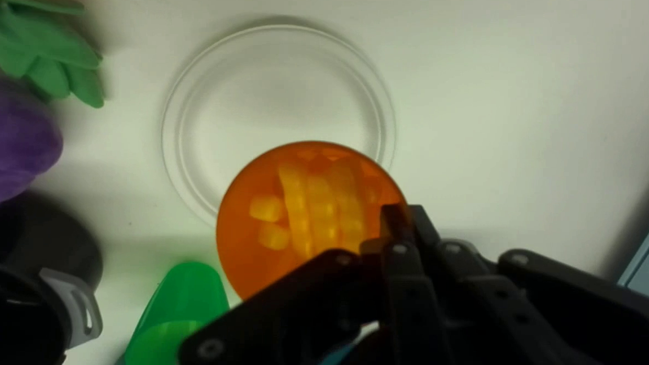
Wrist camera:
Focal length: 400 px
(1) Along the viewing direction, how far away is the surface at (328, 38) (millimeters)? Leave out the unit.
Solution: 283
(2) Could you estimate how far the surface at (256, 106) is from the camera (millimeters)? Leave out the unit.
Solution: 301
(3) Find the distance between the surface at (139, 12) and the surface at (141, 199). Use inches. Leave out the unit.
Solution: 5.5
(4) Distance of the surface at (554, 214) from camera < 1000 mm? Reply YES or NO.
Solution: YES
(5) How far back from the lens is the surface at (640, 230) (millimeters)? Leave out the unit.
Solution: 449
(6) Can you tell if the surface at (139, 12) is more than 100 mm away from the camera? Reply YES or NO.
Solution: YES
